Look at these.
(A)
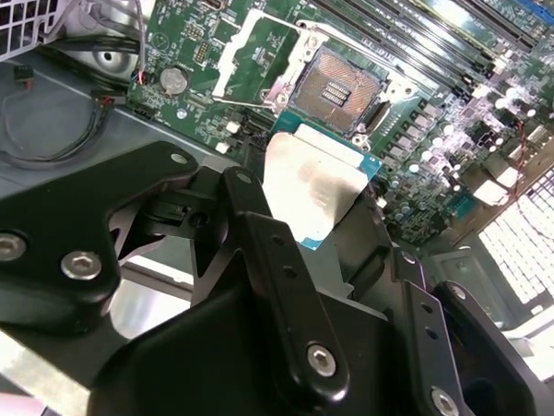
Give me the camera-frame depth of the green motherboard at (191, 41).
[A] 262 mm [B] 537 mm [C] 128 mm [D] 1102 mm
A
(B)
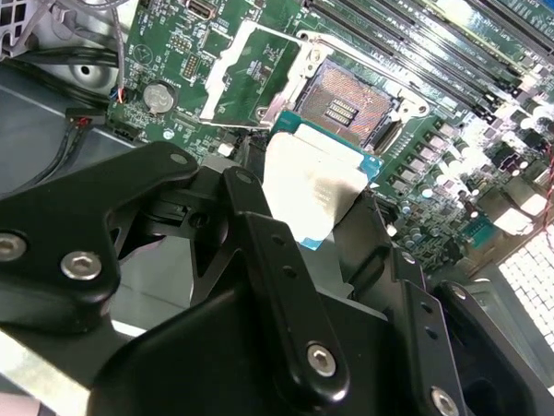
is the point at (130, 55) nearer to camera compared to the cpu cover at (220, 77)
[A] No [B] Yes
A
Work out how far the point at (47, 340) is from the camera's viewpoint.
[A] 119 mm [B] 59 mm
B
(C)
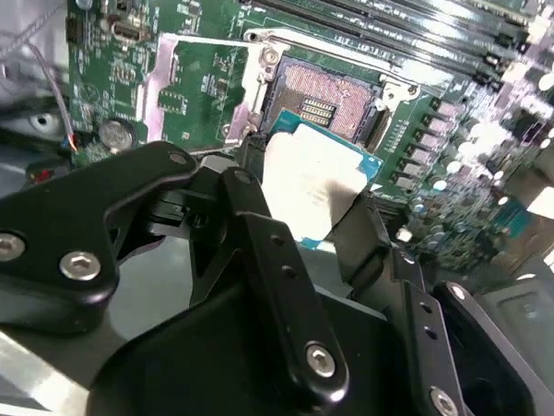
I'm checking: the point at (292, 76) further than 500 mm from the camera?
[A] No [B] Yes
A
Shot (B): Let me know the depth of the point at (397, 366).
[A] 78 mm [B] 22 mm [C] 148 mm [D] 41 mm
A
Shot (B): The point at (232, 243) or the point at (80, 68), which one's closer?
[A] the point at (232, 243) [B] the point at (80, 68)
A
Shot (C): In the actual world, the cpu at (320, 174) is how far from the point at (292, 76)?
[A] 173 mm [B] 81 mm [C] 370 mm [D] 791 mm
B
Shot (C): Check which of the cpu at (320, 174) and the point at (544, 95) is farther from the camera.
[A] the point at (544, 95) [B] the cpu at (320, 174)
A
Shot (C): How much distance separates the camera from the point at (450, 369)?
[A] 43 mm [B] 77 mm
B
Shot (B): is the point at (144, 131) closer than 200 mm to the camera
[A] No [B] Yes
A
